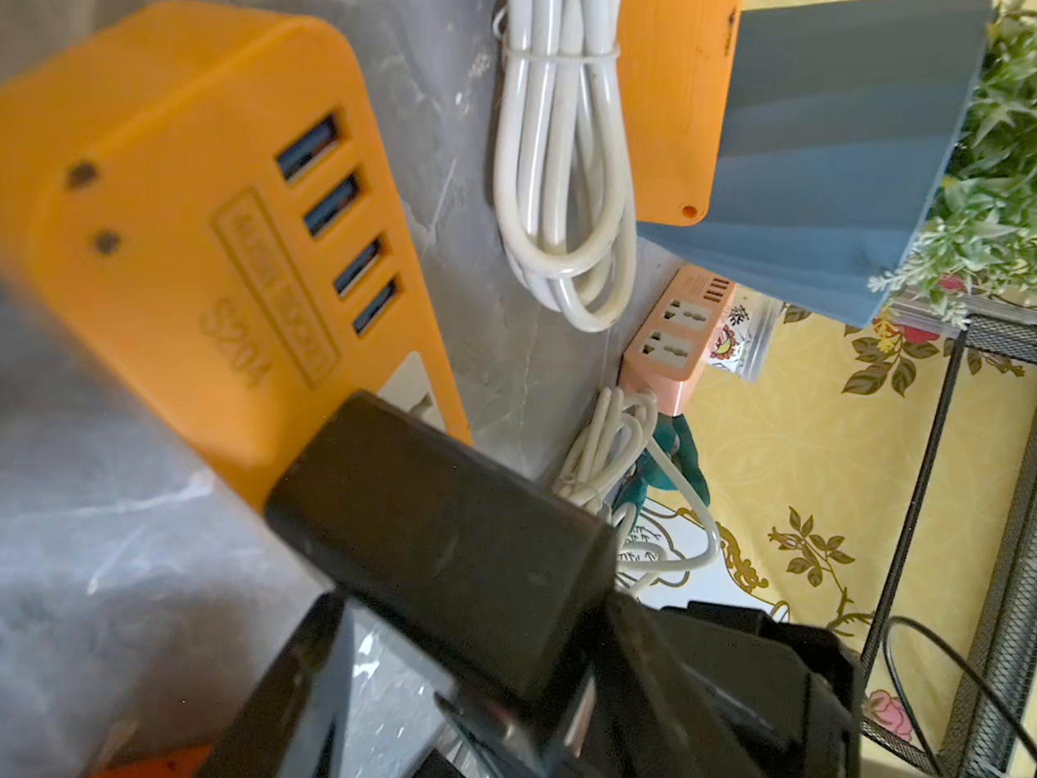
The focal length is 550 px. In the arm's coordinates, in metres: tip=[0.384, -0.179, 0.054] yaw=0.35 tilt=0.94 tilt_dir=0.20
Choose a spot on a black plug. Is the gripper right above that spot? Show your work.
Black plug: pixel (439, 542)
Spot straight below the gripper: (463, 622)
Gap right in the picture ≈ -0.003 m
Gap up in the picture ≈ 0.022 m
Picture right, in the arm's axes = (cos(yaw), sin(yaw)) = (cos(0.35), sin(0.35)) = (0.939, 0.343)
Picture up, in the arm's axes = (-sin(yaw), cos(yaw)) = (-0.343, 0.939)
Move = gap right × picture right + gap up × picture up = -0.003 × (0.939, 0.343) + 0.022 × (-0.343, 0.939) = (-0.010, 0.020) m
Goal = tip + move = (0.384, -0.179) + (-0.010, 0.020) = (0.374, -0.159) m
Length of the move = √((-0.010)² + 0.020²) = 0.022 m
Lined up (within 0.02 m)? 0.022 ≥ 0.02, so no
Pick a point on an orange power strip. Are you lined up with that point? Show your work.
Orange power strip: pixel (149, 220)
Spot straight below the gripper: (463, 622)
Gap right in the picture ≈ -0.016 m
Gap up in the picture ≈ 0.069 m
Picture right, in the arm's axes = (cos(yaw), sin(yaw)) = (cos(0.35), sin(0.35)) = (0.939, 0.343)
Picture up, in the arm's axes = (-sin(yaw), cos(yaw)) = (-0.343, 0.939)
Move = gap right × picture right + gap up × picture up = -0.016 × (0.939, 0.343) + 0.069 × (-0.343, 0.939) = (-0.039, 0.059) m
Goal = tip + move = (0.384, -0.179) + (-0.039, 0.059) = (0.345, -0.120) m
Length of the move = √((-0.039)² + 0.059²) = 0.071 m
Lined up (within 0.02 m)? 0.071 ≥ 0.02, so no
